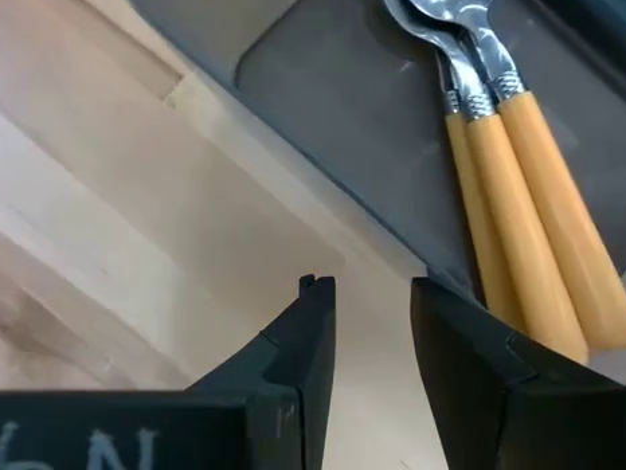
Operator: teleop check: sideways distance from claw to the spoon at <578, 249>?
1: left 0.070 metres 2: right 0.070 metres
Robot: 2
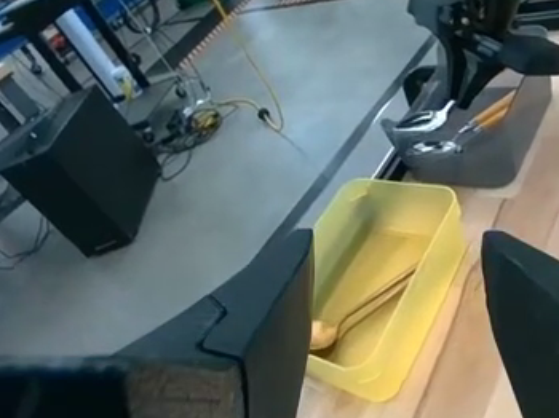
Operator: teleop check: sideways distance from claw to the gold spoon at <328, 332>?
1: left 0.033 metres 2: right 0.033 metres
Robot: 1
